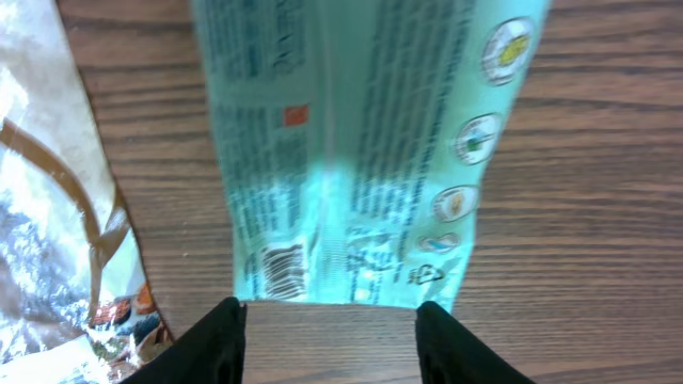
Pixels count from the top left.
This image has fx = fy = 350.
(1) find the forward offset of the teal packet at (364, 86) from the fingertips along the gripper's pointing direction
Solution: 2.8 centimetres.
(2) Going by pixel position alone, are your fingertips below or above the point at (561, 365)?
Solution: Above.
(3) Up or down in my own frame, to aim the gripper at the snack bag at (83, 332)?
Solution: Down.
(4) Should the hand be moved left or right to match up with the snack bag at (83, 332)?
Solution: Left.
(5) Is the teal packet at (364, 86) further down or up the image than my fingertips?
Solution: Up.
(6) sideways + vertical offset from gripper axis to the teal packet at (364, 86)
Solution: Right 0.7 centimetres, up 5.7 centimetres.
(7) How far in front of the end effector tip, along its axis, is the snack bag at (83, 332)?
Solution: 2.3 centimetres.
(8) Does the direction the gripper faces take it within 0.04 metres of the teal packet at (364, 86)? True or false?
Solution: False.
